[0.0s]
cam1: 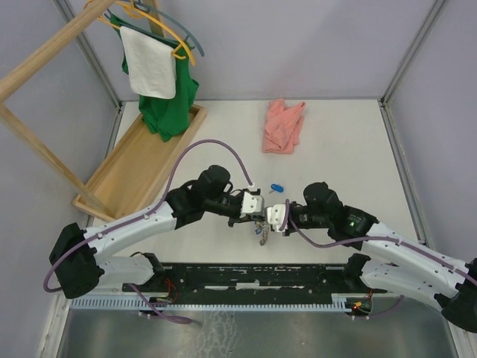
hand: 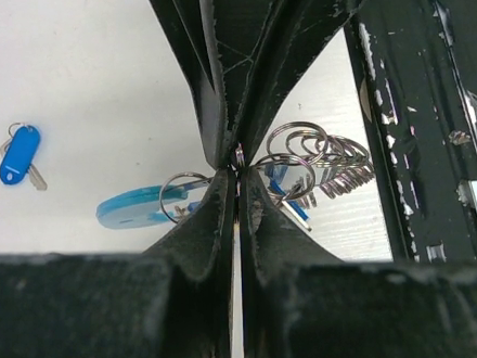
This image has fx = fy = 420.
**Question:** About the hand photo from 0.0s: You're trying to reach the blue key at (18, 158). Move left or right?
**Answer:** left

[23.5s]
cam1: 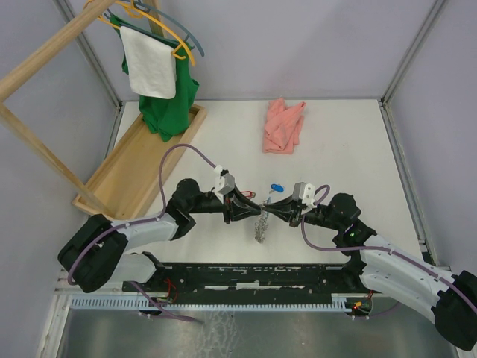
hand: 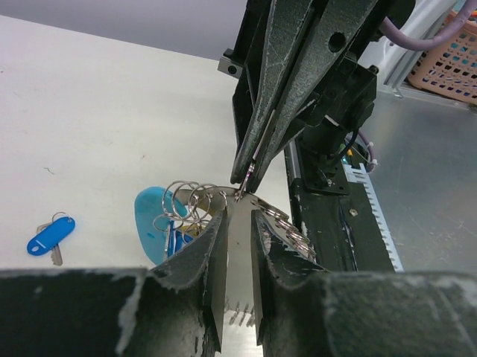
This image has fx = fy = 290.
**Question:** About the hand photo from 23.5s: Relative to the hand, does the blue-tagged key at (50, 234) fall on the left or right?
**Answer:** left

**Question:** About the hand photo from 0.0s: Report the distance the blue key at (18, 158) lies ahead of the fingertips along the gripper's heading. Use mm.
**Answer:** 106

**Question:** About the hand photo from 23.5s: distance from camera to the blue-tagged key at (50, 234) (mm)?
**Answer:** 292

